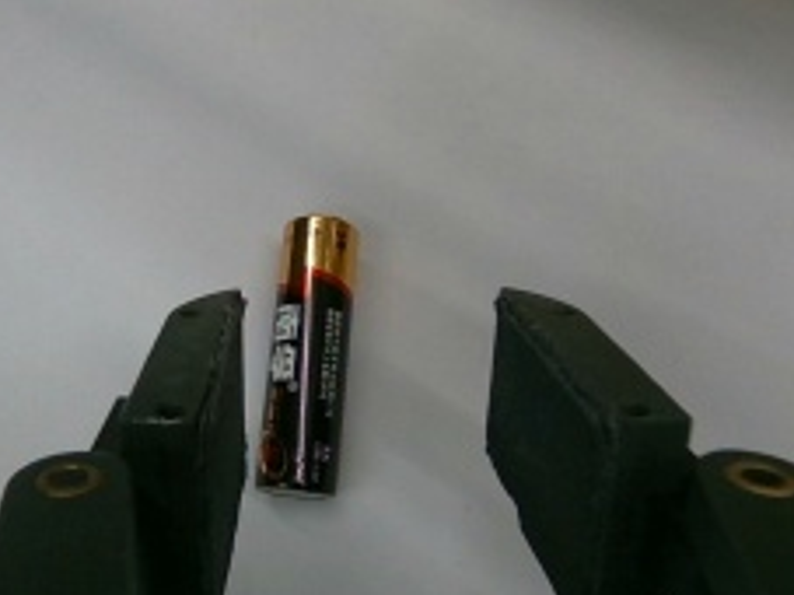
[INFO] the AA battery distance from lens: 13.1 cm
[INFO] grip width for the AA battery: 1.3 cm
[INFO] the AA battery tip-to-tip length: 4.8 cm
